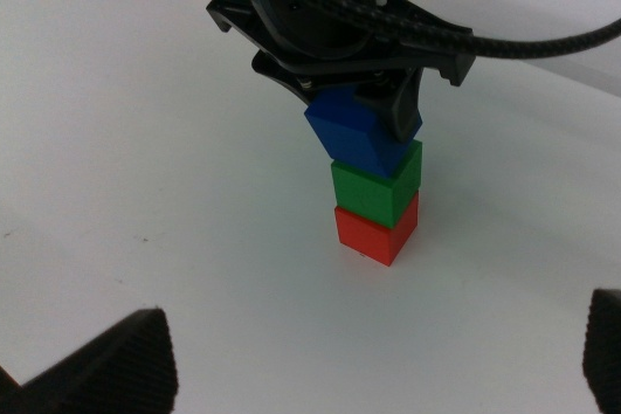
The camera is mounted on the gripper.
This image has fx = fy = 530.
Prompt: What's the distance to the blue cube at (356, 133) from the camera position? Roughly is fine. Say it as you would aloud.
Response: twelve inches

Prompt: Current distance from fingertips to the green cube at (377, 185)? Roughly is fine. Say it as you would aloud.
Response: ten inches

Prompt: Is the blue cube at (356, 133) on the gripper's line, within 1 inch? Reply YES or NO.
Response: YES

